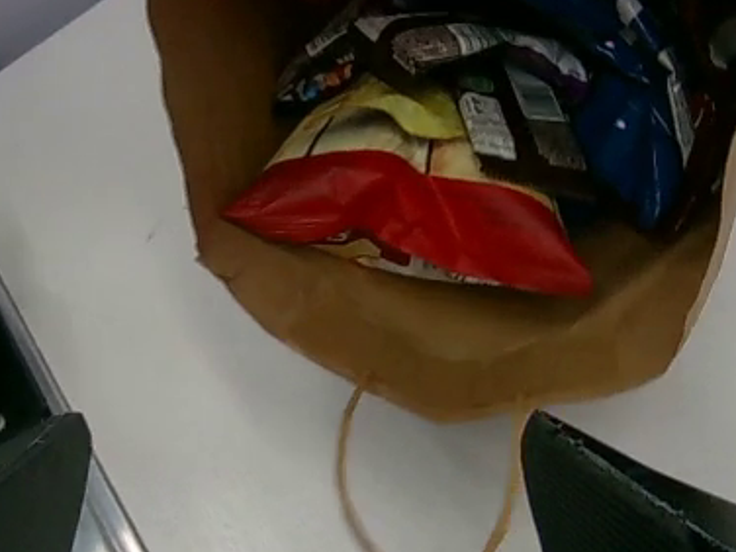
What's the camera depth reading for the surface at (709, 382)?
17.8 inches.
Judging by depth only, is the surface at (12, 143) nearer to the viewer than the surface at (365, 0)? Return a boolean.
False
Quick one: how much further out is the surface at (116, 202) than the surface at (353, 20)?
8.4 inches.
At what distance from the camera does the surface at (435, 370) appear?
14.2 inches.
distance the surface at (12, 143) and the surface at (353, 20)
16.0 inches.
